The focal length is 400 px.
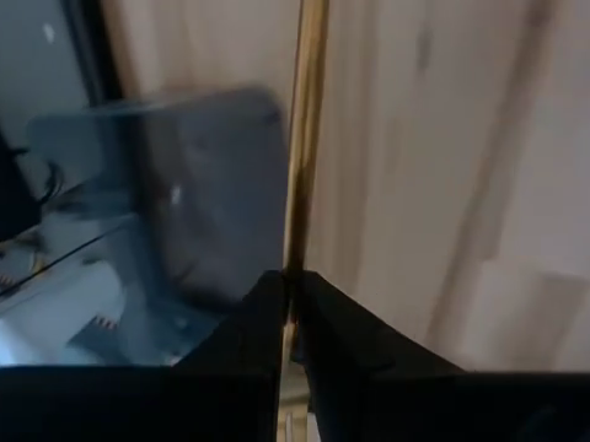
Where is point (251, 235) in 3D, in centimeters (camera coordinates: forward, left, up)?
(28.5, 3.2, -1.0)

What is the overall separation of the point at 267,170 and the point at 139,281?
0.172 meters

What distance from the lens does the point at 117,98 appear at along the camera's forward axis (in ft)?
0.884

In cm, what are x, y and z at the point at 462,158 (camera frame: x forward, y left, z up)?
(20.1, -8.1, 3.0)

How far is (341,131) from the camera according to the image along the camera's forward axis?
0.220 meters

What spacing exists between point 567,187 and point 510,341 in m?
0.098

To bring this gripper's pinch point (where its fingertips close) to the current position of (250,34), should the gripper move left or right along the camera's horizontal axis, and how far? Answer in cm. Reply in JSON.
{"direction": "left", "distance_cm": 2.5}

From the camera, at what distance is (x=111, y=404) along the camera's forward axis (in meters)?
0.033

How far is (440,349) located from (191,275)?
20.3cm

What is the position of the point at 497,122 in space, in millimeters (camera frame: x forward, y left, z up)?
(187, -90, 45)

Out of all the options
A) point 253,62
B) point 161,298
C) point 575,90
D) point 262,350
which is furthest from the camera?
point 161,298

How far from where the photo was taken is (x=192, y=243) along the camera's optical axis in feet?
1.050

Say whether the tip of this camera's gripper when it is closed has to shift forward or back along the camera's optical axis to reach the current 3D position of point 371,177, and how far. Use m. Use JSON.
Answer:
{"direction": "forward", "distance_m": 0.116}

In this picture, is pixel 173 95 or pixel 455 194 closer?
pixel 455 194

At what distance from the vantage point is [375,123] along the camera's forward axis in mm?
210

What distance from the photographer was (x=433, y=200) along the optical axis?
0.217 metres

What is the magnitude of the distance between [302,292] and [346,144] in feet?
0.472

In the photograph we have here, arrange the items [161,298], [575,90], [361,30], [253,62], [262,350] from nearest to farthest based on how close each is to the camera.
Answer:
1. [262,350]
2. [575,90]
3. [361,30]
4. [253,62]
5. [161,298]

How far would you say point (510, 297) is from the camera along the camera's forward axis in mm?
224

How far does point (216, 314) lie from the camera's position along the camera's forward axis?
330mm

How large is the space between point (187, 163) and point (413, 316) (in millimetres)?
184

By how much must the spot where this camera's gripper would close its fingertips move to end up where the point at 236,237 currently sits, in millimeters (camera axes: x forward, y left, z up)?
(183, 44, 8)

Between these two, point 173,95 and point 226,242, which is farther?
point 226,242

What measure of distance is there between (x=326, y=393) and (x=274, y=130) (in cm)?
18.1

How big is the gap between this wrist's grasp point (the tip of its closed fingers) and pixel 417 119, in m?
0.129

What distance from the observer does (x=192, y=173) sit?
28.3 centimetres

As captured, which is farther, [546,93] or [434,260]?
[434,260]
